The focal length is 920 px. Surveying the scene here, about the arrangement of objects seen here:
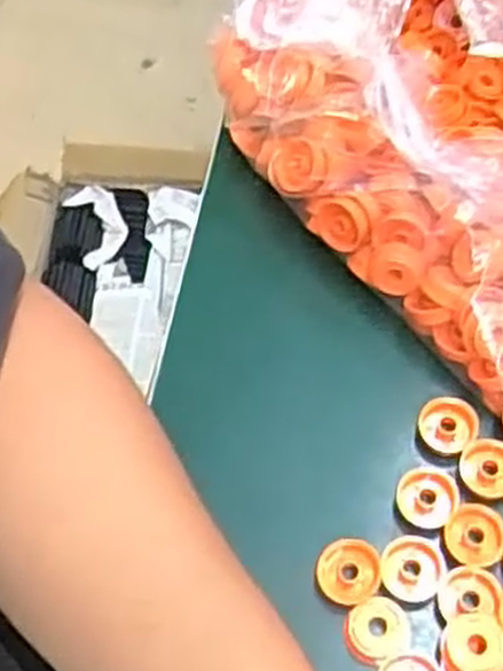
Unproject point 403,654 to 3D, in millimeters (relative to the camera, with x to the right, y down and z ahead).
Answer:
(60, 123, 359)

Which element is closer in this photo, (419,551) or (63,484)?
(63,484)

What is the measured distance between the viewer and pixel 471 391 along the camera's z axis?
414 millimetres

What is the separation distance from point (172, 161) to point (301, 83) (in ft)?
2.622

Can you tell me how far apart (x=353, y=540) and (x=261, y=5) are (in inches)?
10.01

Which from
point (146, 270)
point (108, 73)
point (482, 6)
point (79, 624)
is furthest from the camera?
point (108, 73)

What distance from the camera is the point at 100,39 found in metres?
1.663

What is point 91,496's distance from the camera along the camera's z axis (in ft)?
1.065

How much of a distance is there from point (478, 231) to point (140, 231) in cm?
83.8

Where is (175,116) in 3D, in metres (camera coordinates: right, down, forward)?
(-0.126, -0.372, 1.571)

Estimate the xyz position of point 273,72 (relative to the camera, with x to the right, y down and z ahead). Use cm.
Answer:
(1.1, -12.6, 44.1)

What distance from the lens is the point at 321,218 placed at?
0.434 m

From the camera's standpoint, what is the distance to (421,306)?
411 mm

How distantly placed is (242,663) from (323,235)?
0.696ft

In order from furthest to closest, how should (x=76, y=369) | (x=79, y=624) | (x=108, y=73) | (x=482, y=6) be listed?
1. (x=108, y=73)
2. (x=482, y=6)
3. (x=76, y=369)
4. (x=79, y=624)

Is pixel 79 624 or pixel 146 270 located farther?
pixel 146 270

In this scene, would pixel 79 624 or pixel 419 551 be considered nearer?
pixel 79 624

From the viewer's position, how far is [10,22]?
5.709 feet

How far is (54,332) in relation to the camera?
0.378m

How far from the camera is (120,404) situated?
1.177 feet

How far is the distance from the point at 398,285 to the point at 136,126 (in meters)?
1.304

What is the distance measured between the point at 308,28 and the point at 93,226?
2.568ft

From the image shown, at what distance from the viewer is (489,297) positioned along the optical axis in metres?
0.395
